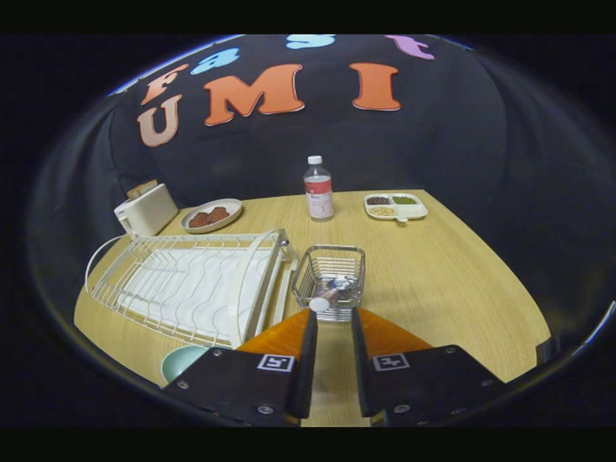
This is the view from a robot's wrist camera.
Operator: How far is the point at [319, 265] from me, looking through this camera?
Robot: 11.7 inches
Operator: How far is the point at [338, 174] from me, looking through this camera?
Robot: 24.4 inches
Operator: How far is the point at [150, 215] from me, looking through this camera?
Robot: 19.9 inches
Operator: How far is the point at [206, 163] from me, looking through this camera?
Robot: 24.7 inches
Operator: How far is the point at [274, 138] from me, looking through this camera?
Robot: 22.4 inches
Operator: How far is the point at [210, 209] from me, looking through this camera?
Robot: 24.0 inches
